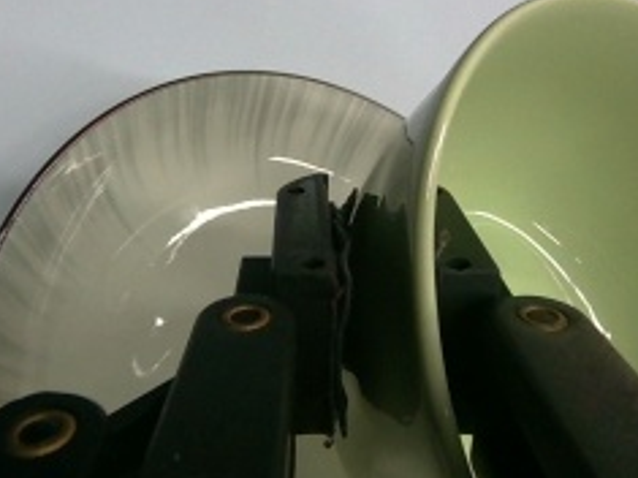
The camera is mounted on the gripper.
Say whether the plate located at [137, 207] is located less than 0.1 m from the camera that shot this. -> no
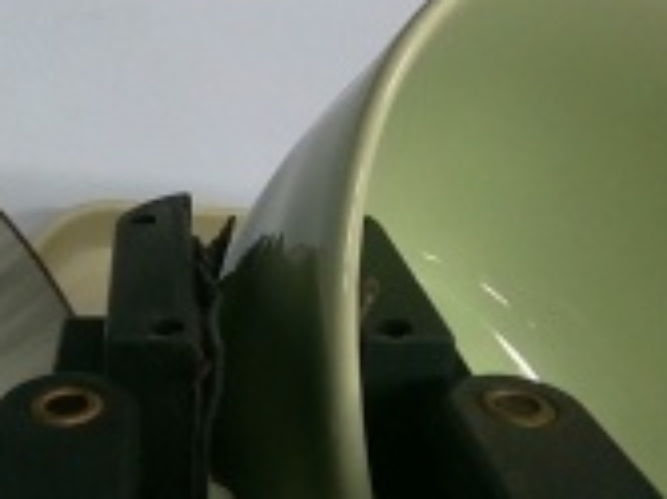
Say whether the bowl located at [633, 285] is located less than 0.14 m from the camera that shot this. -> no
